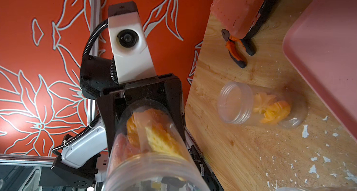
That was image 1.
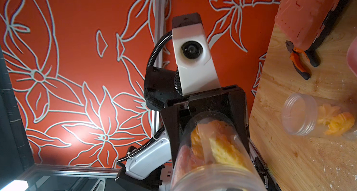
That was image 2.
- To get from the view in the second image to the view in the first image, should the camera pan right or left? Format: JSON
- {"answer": "right"}
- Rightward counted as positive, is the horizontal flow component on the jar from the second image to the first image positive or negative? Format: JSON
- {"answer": "negative"}
